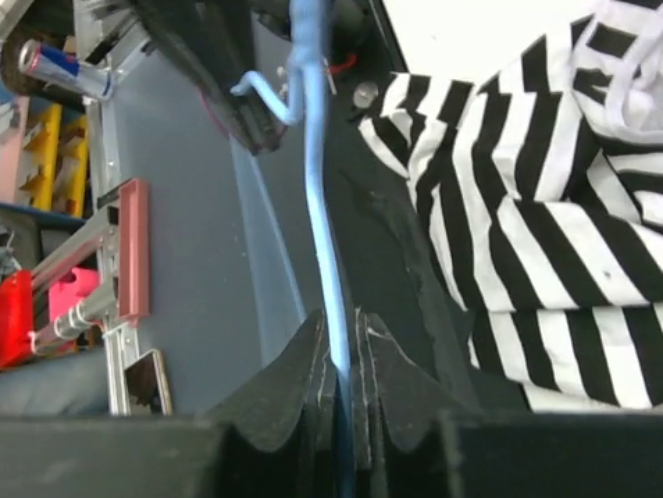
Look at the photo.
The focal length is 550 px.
**Question:** How far back from the lens is pixel x=387, y=54 (cm)? Return JSON.
**Answer:** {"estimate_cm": 56.2}

**Question:** Tell which is farther away: pixel x=520, y=31 or pixel x=202, y=360. Return JSON.
**Answer:** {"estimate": "pixel x=202, y=360"}

**Question:** Pixel x=651, y=162 closer than 53 cm to the lens? Return JSON.
**Answer:** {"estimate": true}

**Question:** Can you tell if pixel x=417, y=157 is closer to the camera than pixel x=509, y=212? Return JSON.
**Answer:** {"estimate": false}

**Question:** Estimate the camera's range to pixel x=630, y=317. Use cm. Return JSON.
**Answer:** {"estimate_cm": 35.5}

